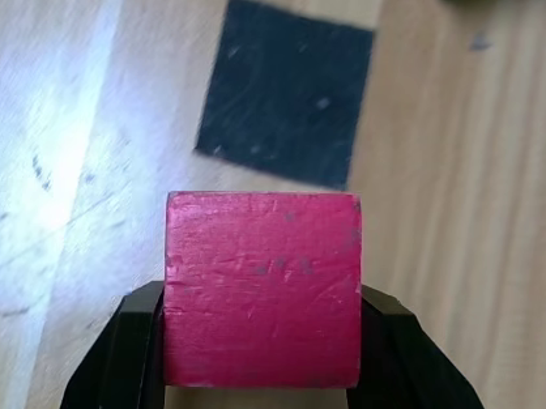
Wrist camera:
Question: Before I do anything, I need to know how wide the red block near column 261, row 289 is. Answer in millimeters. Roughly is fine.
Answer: 41 mm

